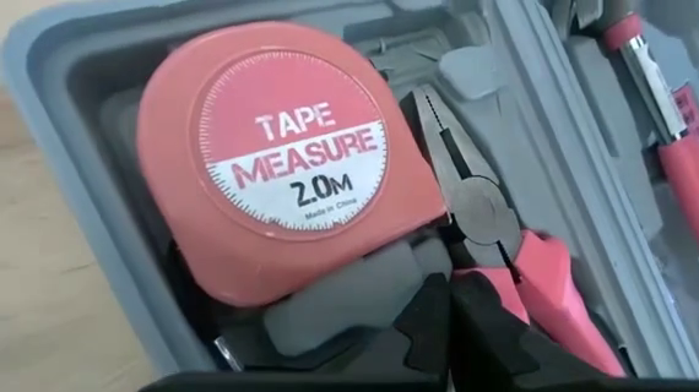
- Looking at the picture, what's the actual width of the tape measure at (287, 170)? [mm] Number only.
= 58
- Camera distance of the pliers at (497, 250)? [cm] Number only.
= 11.3
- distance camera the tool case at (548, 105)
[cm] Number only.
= 12.7
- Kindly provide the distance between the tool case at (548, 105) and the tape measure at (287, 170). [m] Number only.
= 0.088
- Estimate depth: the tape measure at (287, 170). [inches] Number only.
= 3.3
